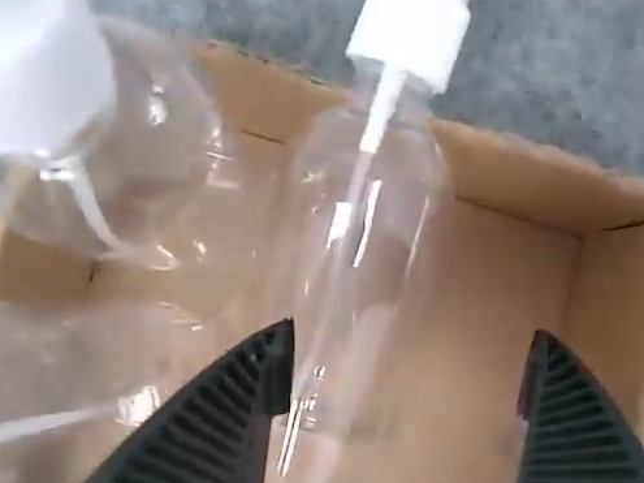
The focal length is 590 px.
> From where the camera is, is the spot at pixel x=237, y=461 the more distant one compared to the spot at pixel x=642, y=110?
No.
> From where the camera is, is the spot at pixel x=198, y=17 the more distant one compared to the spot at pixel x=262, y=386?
Yes.
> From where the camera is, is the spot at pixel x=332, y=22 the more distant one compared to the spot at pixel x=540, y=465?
Yes.
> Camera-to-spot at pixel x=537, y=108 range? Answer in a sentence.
I'd say 212 mm.
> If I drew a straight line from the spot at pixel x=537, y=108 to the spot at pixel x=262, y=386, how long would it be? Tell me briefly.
approx 155 mm
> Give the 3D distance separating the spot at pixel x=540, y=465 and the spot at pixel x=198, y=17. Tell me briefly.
Around 197 mm, point to point.
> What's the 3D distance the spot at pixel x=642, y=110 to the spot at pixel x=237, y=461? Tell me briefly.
Around 193 mm, point to point.
